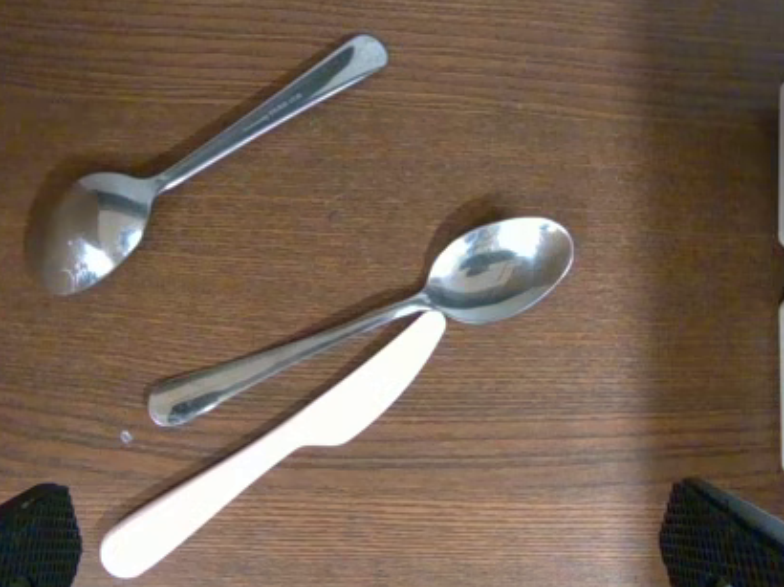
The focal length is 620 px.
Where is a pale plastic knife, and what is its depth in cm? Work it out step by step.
Position in the image: (157, 526)
Opposite edges: (106, 568), (439, 341)
Apparent size = sqrt((439 - 106)^2 + (568 - 341)^2) = 403 px
True size: about 17.2 cm
Depth = focal length * true size / apparent size = 620 * 17.2 / 403 = 26.5 cm
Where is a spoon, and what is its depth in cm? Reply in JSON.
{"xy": [498, 268], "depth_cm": 27.8}
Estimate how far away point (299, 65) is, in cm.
28.9
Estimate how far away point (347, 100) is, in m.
0.29
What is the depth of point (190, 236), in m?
0.28
